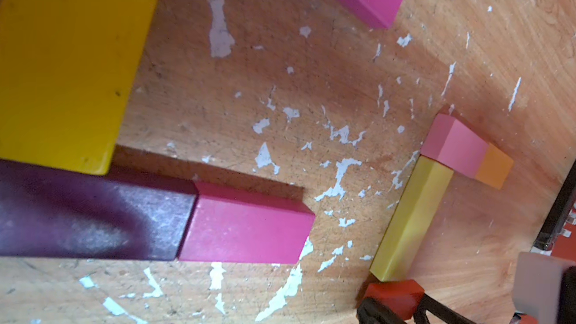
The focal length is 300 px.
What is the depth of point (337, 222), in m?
0.184
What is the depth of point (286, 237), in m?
0.144
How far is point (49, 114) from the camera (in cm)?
8.1
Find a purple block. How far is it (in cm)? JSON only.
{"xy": [29, 209], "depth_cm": 8.6}
